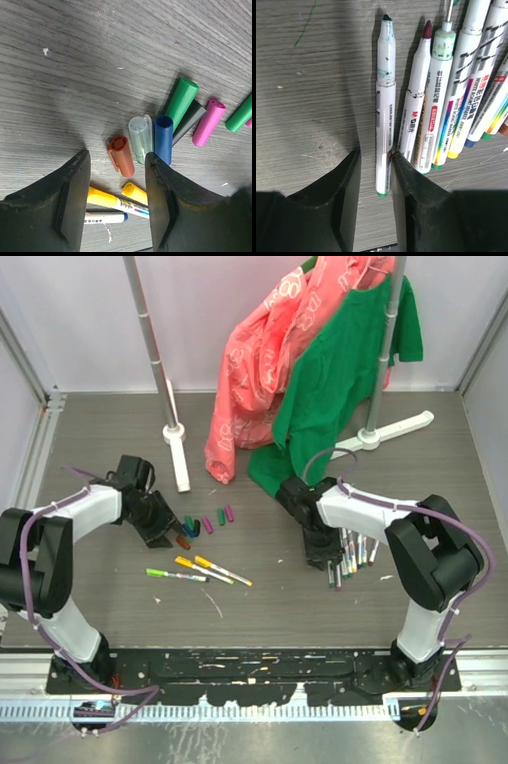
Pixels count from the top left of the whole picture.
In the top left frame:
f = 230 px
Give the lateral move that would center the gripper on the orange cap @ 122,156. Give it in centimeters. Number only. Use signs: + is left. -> -0.4
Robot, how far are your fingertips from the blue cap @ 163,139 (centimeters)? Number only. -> 3.3
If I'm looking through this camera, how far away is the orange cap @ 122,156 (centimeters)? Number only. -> 15.0
